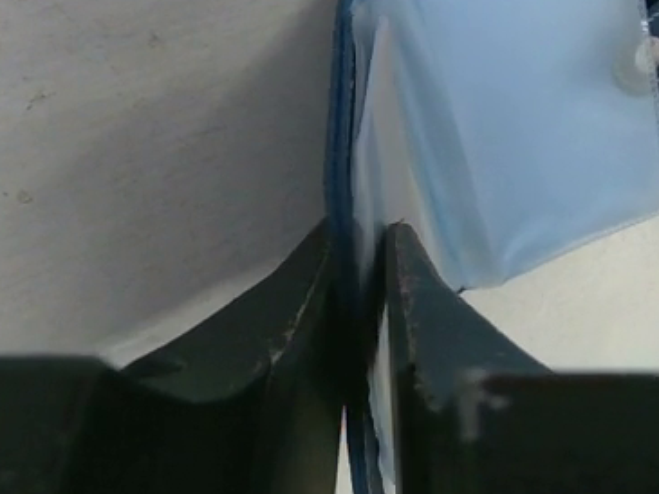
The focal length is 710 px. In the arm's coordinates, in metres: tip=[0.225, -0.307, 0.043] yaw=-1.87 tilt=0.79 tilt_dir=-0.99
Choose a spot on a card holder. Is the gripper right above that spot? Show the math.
Card holder: at (506, 119)
Spot straight below the gripper: (307, 194)
Offset right in the image ≈ 0.043 m
Offset up in the image ≈ 0.019 m
Image right, in the arm's axes = (cos(yaw), sin(yaw)) = (cos(-1.87), sin(-1.87)) = (-0.295, -0.956)
Image up, in the arm's axes = (-sin(yaw), cos(yaw)) = (0.956, -0.295)
Move = offset right × image right + offset up × image up = 0.043 × (-0.295, -0.956) + 0.019 × (0.956, -0.295) = (0.005, -0.047) m
New position = tip + move = (0.225, -0.307) + (0.005, -0.047) = (0.230, -0.354) m
Distance to move = √(0.005² + (-0.047)²) = 0.047 m
Lined up (within 0.02 m)? 0.047 ≥ 0.02, so no
